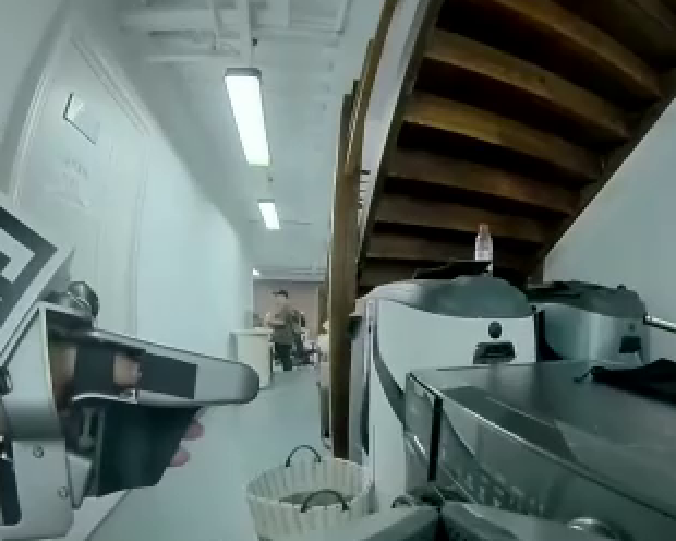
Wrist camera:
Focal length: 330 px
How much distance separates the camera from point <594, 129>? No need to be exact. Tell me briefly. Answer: The camera sees point <594, 129> at a depth of 51 in.
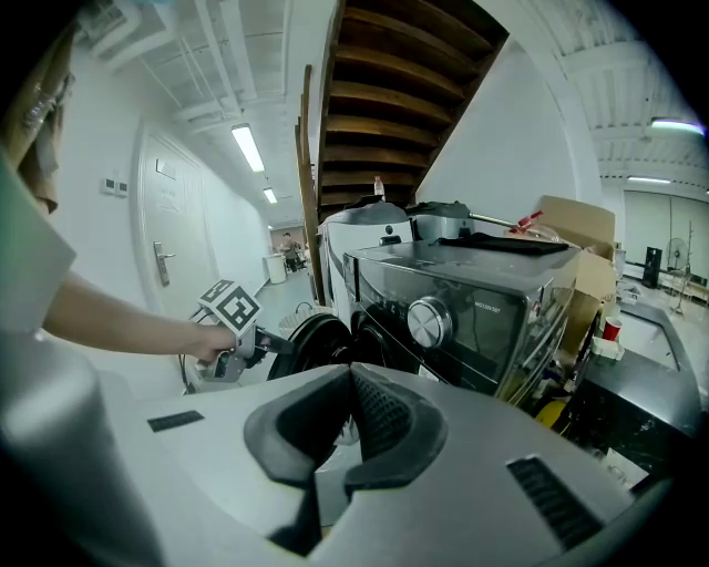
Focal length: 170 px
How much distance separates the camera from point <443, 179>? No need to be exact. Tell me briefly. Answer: The camera sees point <443, 179> at a depth of 57 in.
